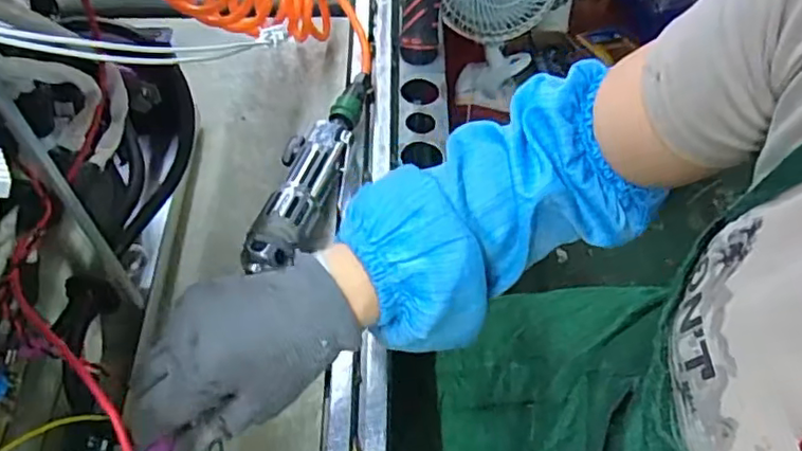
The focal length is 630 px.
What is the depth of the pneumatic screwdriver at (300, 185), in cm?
53.4
